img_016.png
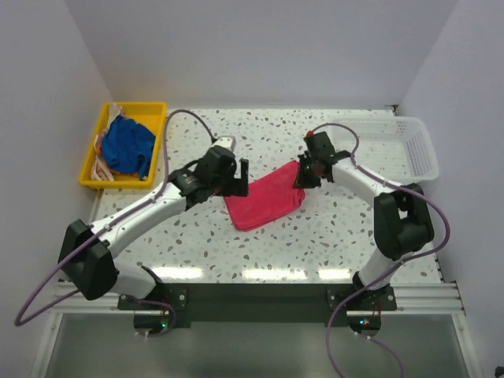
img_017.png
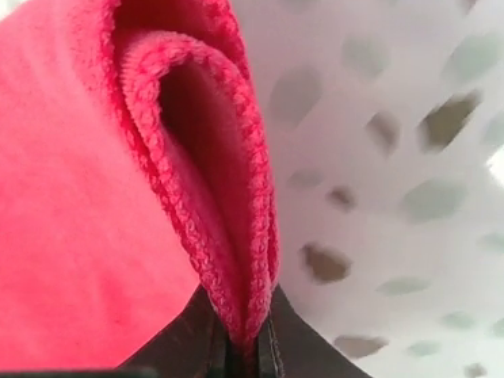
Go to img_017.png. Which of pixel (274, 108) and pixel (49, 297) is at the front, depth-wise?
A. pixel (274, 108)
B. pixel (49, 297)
A

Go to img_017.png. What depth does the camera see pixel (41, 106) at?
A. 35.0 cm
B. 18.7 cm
B

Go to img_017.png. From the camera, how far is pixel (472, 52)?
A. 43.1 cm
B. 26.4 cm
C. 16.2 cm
C

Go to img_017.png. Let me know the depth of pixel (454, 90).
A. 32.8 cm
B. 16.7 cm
B

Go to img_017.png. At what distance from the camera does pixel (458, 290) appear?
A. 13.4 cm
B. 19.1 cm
B

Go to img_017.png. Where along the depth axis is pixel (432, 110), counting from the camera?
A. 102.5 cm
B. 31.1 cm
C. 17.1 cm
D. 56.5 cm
C

